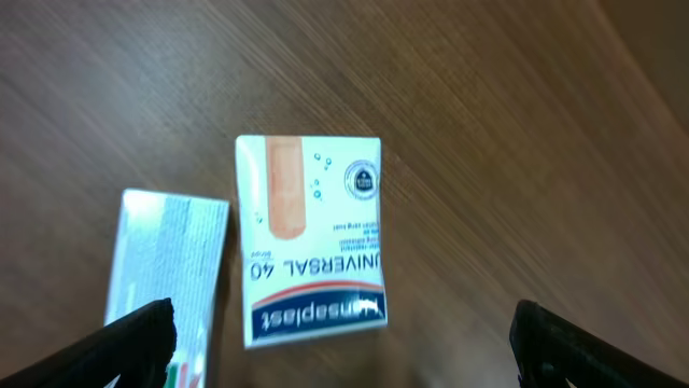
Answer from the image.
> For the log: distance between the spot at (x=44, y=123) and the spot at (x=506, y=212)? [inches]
12.2
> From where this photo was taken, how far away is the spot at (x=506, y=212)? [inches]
10.9
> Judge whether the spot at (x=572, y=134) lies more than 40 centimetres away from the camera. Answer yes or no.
No
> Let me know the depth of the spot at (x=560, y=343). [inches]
2.9
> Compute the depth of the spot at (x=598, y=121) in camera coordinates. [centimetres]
31.3
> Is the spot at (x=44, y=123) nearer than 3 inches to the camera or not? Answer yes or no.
No
